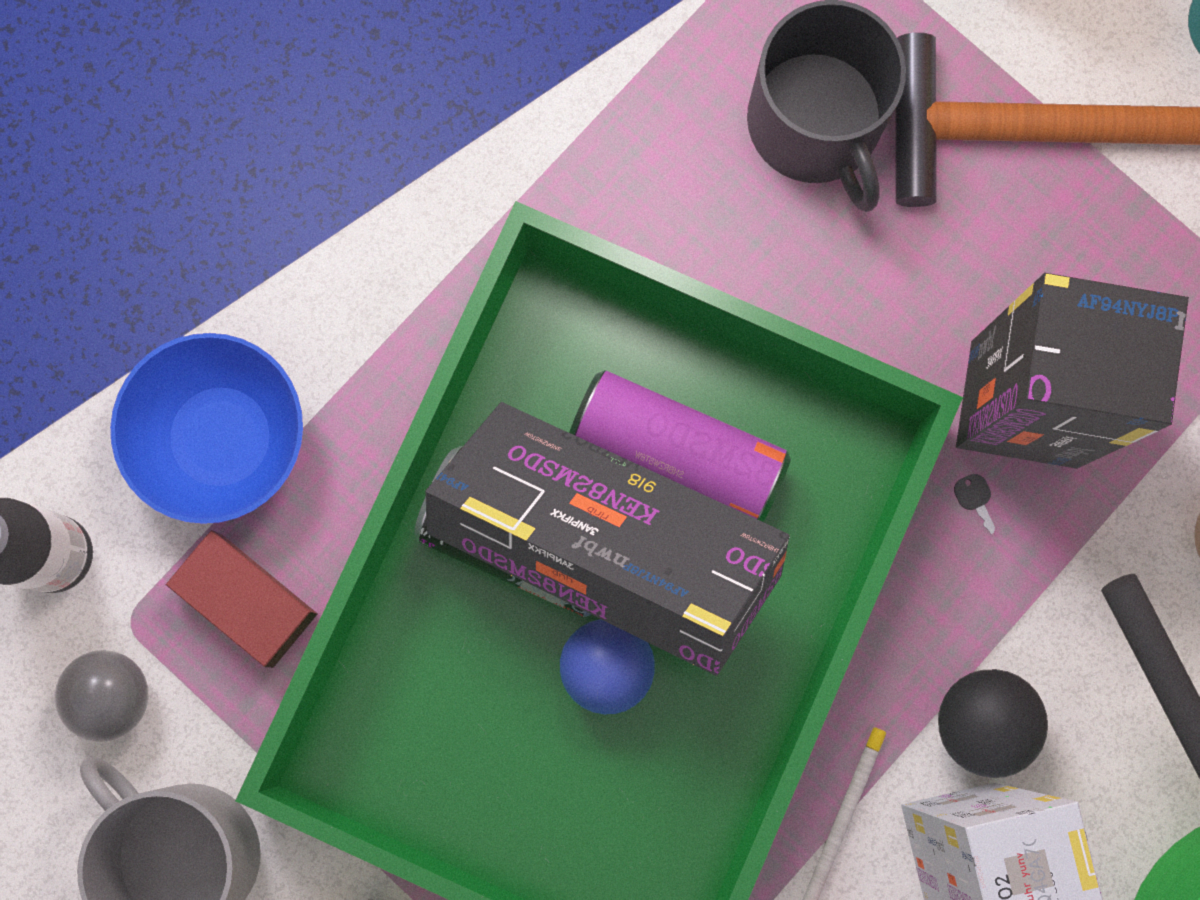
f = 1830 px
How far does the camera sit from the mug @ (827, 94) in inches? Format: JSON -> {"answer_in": 47.9}
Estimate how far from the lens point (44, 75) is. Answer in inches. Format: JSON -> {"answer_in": 78.1}
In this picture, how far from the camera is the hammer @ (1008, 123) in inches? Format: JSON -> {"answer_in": 47.0}
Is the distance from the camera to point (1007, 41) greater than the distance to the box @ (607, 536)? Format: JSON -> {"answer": true}
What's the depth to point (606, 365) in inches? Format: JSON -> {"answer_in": 47.0}
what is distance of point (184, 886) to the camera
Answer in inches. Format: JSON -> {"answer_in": 45.3}
